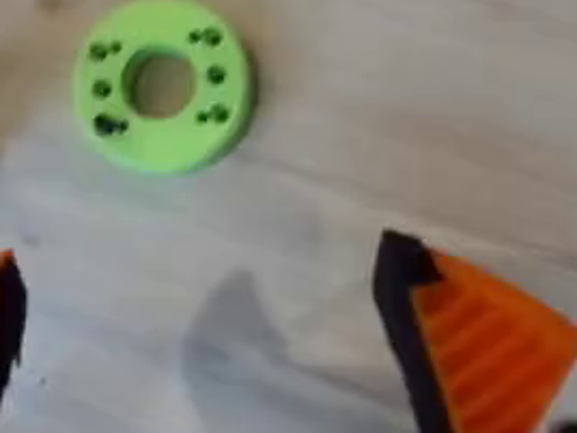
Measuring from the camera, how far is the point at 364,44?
380mm

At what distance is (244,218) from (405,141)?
0.081 m

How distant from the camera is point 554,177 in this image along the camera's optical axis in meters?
0.363

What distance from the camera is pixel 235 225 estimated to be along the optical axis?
37.1 cm

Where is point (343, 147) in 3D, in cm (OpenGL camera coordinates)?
(2.4, 3.2, -37.3)

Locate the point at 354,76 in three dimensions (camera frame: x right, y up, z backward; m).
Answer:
(0.029, 0.065, -0.378)

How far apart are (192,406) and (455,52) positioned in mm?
201

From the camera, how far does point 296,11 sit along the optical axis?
386 mm

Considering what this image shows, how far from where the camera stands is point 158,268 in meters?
0.370

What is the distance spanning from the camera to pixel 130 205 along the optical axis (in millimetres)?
377

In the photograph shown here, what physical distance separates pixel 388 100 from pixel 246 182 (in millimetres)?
75

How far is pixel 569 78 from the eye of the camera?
370 millimetres

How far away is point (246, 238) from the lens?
36.9 centimetres

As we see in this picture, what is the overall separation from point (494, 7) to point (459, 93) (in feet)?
0.139

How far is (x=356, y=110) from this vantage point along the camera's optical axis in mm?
375

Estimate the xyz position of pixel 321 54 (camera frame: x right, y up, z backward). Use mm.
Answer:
(15, 76, -381)

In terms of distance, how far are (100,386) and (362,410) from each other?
122mm

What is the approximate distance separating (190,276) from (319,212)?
0.220 feet
